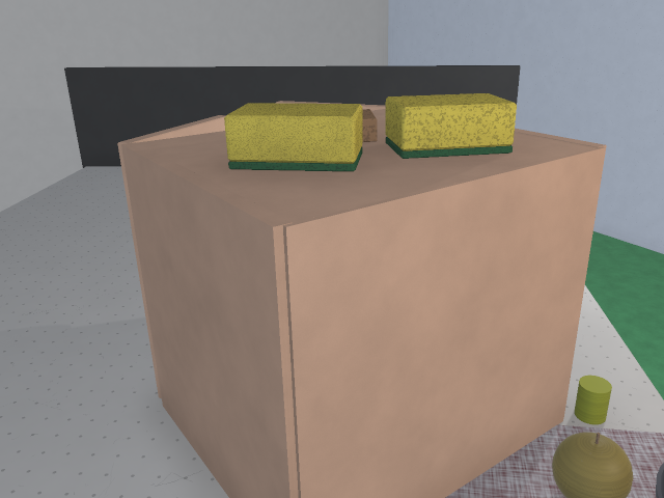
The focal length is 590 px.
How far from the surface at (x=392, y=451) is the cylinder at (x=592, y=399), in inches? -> Around 10.2 in.
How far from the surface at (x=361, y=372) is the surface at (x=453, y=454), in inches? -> Around 6.3 in.
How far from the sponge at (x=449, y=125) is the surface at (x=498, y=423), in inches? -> Around 10.7 in.
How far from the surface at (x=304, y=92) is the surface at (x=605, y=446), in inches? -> Around 47.8 in.
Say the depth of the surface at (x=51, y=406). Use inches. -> Around 26.0 in.
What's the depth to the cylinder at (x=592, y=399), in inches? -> Around 23.4 in.
